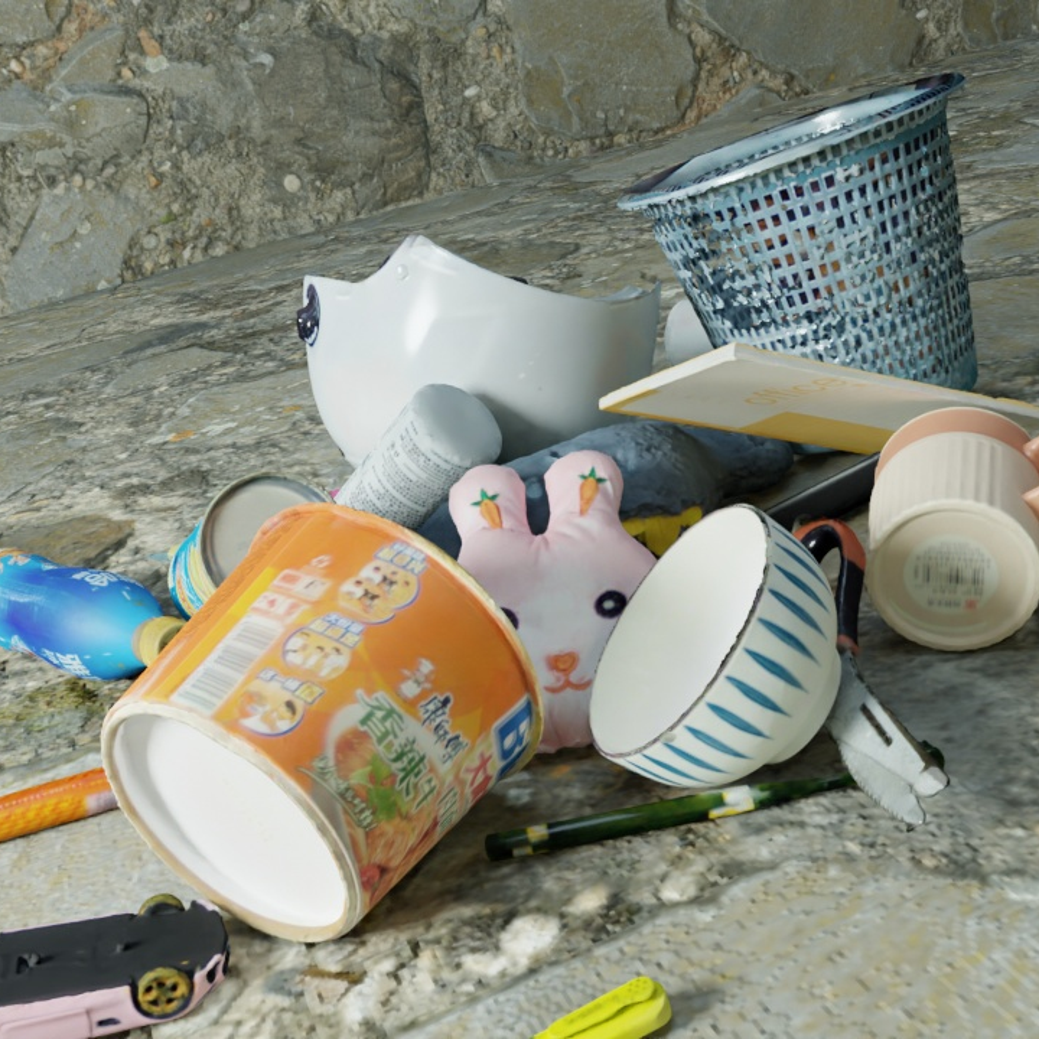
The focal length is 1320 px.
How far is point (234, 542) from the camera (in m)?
0.666
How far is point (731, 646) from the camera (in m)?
0.504
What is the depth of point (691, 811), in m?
0.524
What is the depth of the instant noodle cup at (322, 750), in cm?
52.4
